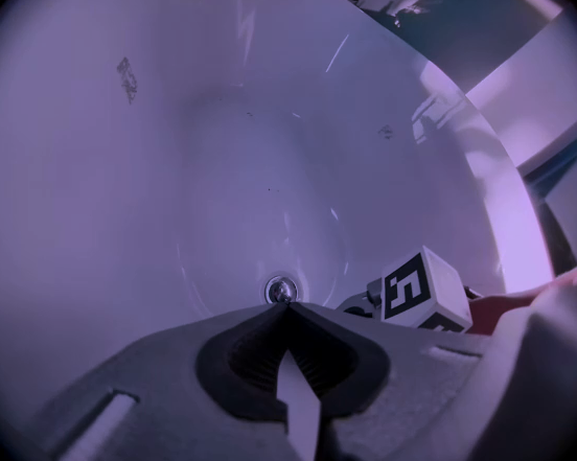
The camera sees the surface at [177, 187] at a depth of 281 millimetres.
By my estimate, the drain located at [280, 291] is 301 millimetres from the camera.
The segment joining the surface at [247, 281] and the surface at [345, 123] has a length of 496 millimetres.
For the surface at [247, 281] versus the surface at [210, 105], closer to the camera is the surface at [247, 281].
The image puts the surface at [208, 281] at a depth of 254 millimetres.
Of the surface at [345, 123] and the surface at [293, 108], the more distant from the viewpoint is the surface at [293, 108].
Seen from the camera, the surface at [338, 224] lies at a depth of 395 millimetres.
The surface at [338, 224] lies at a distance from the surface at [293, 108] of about 472 millimetres.
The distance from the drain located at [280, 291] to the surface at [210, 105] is 576 millimetres.
